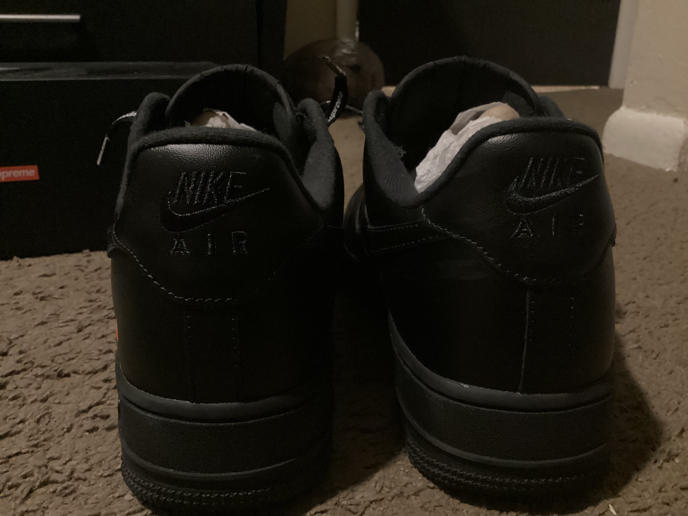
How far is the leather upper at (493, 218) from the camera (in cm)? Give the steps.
Endpoints: (479, 60), (479, 387)
Actual size ≈ 17.3 cm
Size in pixels = 387 - 60 = 327 px
Focal length ≈ 620 px
Distance from the camera = focal length × actual size / size in pixels = 620 × 17.3 / 327 = 32.8 cm
